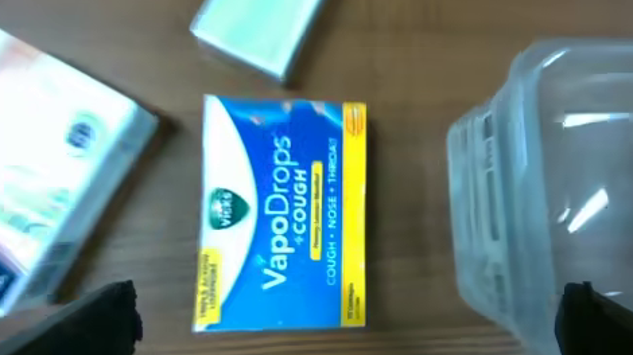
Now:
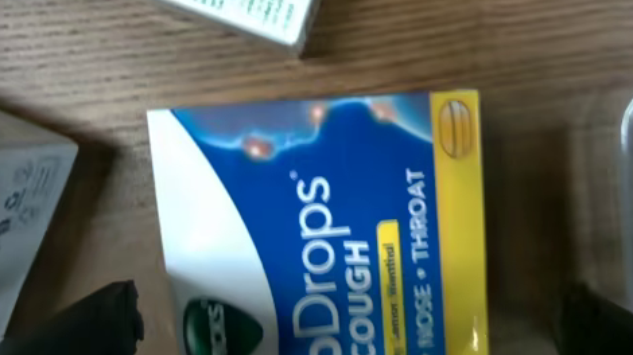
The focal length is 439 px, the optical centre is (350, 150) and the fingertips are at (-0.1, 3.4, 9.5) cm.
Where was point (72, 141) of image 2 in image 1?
[157, 117]
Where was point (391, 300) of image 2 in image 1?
[315, 201]
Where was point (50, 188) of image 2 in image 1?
[142, 137]
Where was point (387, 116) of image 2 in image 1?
[321, 111]
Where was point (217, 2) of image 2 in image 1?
[246, 52]
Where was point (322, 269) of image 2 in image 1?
[282, 181]
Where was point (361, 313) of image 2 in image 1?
[300, 206]
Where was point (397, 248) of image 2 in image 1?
[321, 175]
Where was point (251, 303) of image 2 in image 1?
[245, 194]
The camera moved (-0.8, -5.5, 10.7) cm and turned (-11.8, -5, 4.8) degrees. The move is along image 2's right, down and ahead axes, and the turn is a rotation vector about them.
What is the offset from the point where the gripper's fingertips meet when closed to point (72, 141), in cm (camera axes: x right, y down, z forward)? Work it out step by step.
In image 1: (157, 117)
Lens distortion: small
With the camera's turn undone = (157, 117) rotated by (11.8, 5, -4.8) degrees = (190, 41)
Shift in x = 190 - 72 = 118 px
Pixels from centre = 190 - 350 = -160 px
Depth = (focal length * move right - pixels from centre * move ahead) / shift = (439 * (-0.8) - (-160) * 10.7) / 118 = (-351.2 - (-1712)) / 118 = 1360.8 / 118 = 11.5 cm
Right of the camera = (x - centre x) * depth / focal length = (72 - 350) * 11.5 / 439 = -7.3 cm
Down from the camera = (y - centre y) * depth / focal length = (141 - 150) * 11.5 / 439 = -0.2 cm
Offset = (right, down, depth) - fingertips = (-7.3, -0.2, 11.5) - (-0.1, 3.4, 9.5) = (-7.2, -3.6, 2.0) cm
Between the fingers? no
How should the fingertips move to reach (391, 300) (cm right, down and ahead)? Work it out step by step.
In image 1: (315, 201)
Lens distortion: small
With the camera's turn undone = (315, 201) rotated by (11.8, 5, -4.8) degrees = (354, 111)
Shift in y = 111 - 300 = -189 px
Pixels from centre = 111 - 150 = -39 px
Depth = (focal length * move down - pixels from centre * move ahead) / shift = (439 * (-5.5) - (-39) * 10.7) / (-189) = (-2414.5 - (-417.3)) / (-189) = -1997.2 / (-189) = 10.6 cm
Right of the camera = (x - centre x) * depth / focal length = (391 - 350) * 10.6 / 439 = 1.0 cm
Down from the camera = (y - centre y) * depth / focal length = (300 - 150) * 10.6 / 439 = 3.6 cm
Offset = (right, down, depth) - fingertips = (1.0, 3.6, 10.6) - (-0.1, 3.4, 9.5) = (1.1, 0.2, 1.1) cm
Between the fingers? maybe
